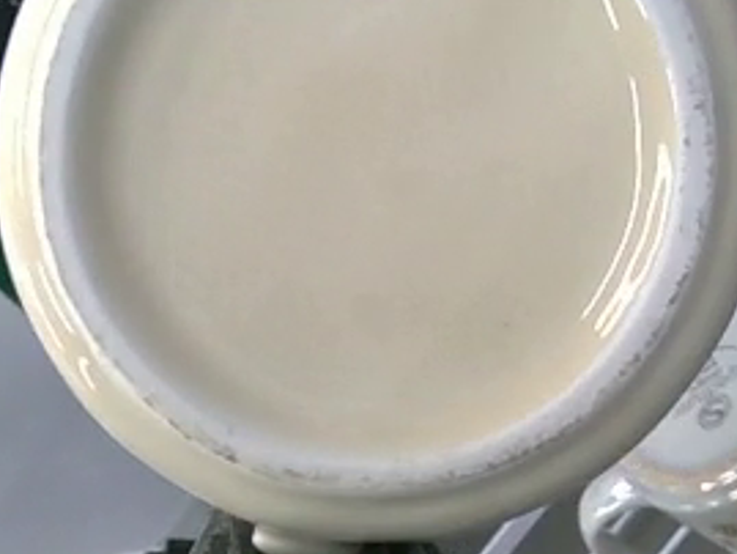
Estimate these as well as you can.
<question>please estimate depth for the surface at (x=590, y=157)
I need it in centimeters. A rough figure will do.</question>
<answer>About 11 cm</answer>
<question>What's the 3D distance the surface at (x=256, y=478) to the surface at (x=719, y=58)? I need it in centimeters. A rough figure will do.</question>
<answer>About 6 cm</answer>
<question>18 cm — is the surface at (x=724, y=80) closer than that to the camera?</question>
<answer>Yes</answer>
<question>How far would I have to move to get from the surface at (x=724, y=80) to the surface at (x=409, y=506) in a straight line? I need it in centimeters. A rough figure will do.</question>
<answer>About 5 cm</answer>
<question>What's the z-distance of the surface at (x=404, y=547) from the camera? I need it in centimeters. A rough figure will do.</question>
<answer>About 12 cm</answer>
<question>From the camera, how far is the surface at (x=256, y=478)? I need it in centimeters. A rough figure will do.</question>
<answer>About 11 cm</answer>
<question>Guess how far the surface at (x=409, y=506) is from the lens. I need it in centimeters. A rough figure will do.</question>
<answer>About 11 cm</answer>
